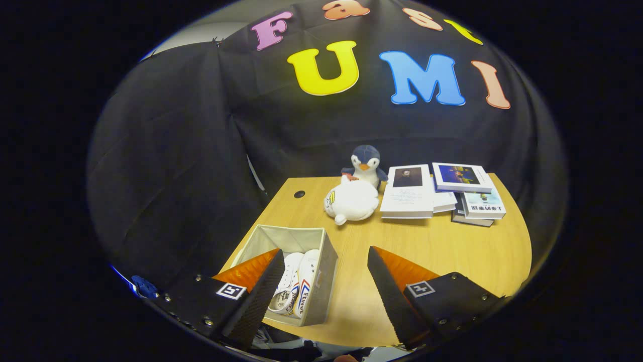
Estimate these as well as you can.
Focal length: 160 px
[request] Measure the grey fabric storage box at pixel <321, 274> to the white plush toy at pixel <351, 201>, straight line. (Unit: centimetres) Digits only.
[reply] 28.6
[request] Is distance camera to the blue penguin plush at pixel <365, 163> smaller than 30cm? (yes/no)
[reply] No
[request] distance from camera to the grey fabric storage box at pixel <321, 274>? (Unit: centimetres) Digits only.
[reply] 29.4
[request] Looking at this photo, is pixel <233, 226> or the white plush toy at pixel <351, 201> farther from where the picture was taken?
[reply] pixel <233, 226>
[request] Not the pixel distance, the real one: how far is the blue penguin plush at pixel <365, 163> from the wooden table at pixel <452, 251>? (Unit: centimetres) Digits only.
[reply] 44.3
[request] What is the direct line distance between pixel <349, 173> and pixel <398, 159>? (Unit: centimetres) Digits only.
[reply] 28.7
[request] I need to know if the wooden table at pixel <452, 251> is closer than 10cm to the camera. (yes/no)
[reply] No
